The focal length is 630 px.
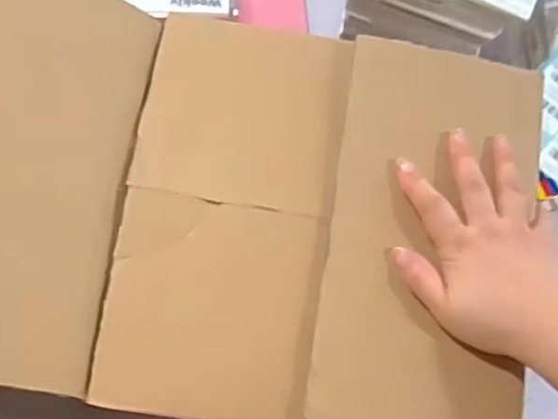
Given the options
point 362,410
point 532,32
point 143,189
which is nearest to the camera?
point 362,410

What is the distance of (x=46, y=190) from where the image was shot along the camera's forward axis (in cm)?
44.1

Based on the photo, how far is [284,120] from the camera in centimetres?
49.1

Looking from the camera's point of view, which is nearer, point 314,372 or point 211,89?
point 314,372

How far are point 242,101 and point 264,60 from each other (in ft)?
0.126

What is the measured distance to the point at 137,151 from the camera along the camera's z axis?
0.472 metres

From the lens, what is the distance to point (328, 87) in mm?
496

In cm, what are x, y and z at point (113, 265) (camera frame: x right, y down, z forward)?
(-11.8, 4.2, 44.7)

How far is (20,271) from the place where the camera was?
42.1 cm

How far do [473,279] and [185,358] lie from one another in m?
0.206

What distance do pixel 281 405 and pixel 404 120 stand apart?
0.230 meters

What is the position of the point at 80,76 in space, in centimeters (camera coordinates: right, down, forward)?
(-14.2, -9.1, 46.4)

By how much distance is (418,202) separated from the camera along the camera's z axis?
45.8 centimetres

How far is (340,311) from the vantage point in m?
0.435

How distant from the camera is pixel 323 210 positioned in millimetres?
461

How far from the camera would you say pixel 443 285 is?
429mm

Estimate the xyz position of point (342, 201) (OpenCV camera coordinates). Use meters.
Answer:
(0.045, -0.004, 0.463)

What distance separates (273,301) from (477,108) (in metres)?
0.215

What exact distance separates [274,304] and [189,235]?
0.080 meters

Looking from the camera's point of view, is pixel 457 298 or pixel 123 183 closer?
pixel 457 298

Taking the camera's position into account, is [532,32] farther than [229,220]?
Yes

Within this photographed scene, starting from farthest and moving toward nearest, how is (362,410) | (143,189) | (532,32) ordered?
(532,32) > (143,189) > (362,410)

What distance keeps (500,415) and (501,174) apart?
0.571 ft
